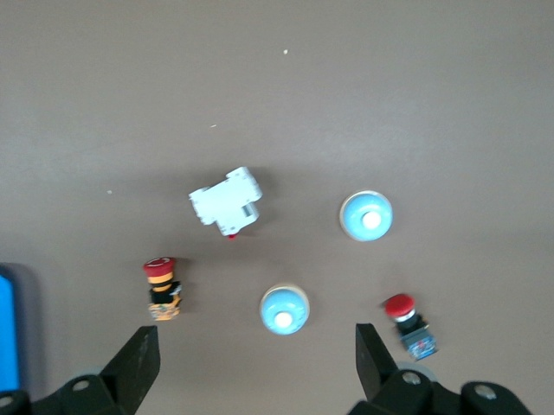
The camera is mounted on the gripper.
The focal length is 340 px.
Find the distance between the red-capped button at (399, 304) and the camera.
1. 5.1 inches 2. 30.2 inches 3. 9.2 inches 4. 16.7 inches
4
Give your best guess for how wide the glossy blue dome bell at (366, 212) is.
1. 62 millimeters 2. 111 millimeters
1
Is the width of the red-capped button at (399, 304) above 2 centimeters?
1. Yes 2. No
1
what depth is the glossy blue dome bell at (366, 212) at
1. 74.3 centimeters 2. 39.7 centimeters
2
